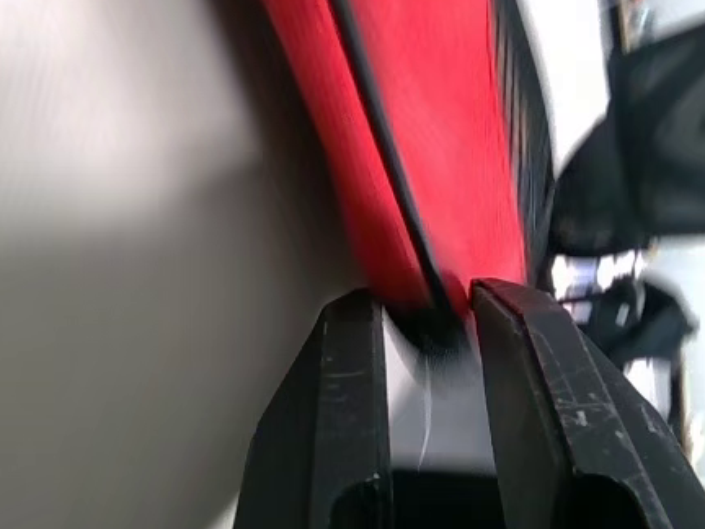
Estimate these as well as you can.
At what distance from the camera does the spot at pixel (180, 43) appear?
Options: 8.4 cm | 14.7 cm

8.4 cm

Can you tell if the spot at pixel (368, 167) is more than 15 cm away from the camera?
Options: Yes | No

No

How far away does the spot at pixel (39, 146) sit from the point where this was shot?
Options: 7.2 cm | 13.0 cm

7.2 cm

From the camera, how far is the spot at pixel (90, 102)?
Options: 2.0 cm | 3.9 cm | 7.6 cm

7.6 cm

Camera-to-spot at pixel (346, 513) range?
Options: 15.9 cm | 10.0 cm | 25.5 cm | 6.2 cm

6.2 cm

Where along the depth axis is the spot at pixel (319, 124), counting from the camera?
Options: 15.2 cm | 8.2 cm

8.2 cm

What's the distance between the spot at pixel (661, 423) and the spot at pixel (39, 146)?
Options: 7.5 cm | 3.5 cm

7.5 cm

